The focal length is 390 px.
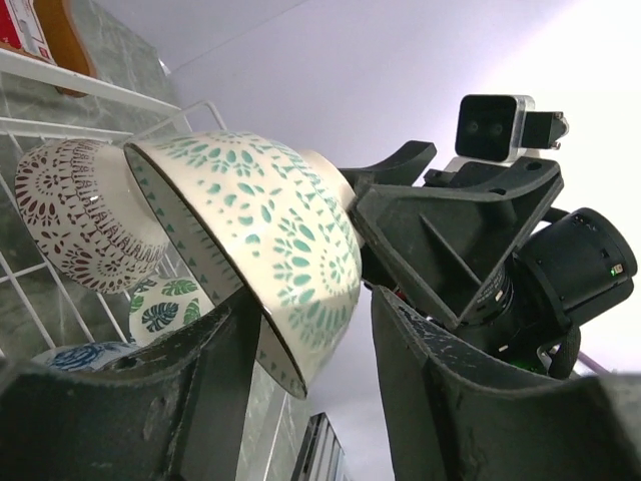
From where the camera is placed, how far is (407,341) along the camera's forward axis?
9.9 centimetres

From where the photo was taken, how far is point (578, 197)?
2.169ft

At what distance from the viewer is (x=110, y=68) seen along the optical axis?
506mm

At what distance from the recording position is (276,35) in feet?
2.327

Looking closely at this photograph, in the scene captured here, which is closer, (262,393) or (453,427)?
(453,427)

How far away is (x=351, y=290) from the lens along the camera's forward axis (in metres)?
0.135

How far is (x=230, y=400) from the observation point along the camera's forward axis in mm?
109

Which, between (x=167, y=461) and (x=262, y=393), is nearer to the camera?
(x=167, y=461)

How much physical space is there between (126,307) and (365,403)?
524 millimetres

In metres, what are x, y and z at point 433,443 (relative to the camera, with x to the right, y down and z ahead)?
(0.022, 0.039, 0.076)

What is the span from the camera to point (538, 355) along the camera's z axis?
0.913ft

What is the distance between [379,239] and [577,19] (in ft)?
2.371

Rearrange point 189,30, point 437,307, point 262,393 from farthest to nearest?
point 189,30 → point 262,393 → point 437,307

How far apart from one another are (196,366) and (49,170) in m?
0.212

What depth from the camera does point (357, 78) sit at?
69.4cm

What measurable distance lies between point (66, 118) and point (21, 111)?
5.3 cm

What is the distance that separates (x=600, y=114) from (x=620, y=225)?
0.620ft

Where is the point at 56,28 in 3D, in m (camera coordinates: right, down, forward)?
(-0.253, -0.207, 0.374)

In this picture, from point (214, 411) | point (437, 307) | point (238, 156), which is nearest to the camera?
point (214, 411)

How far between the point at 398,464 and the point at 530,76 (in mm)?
725

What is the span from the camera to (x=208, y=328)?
0.102 metres

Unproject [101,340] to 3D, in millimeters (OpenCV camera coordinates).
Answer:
(-171, 76, 305)
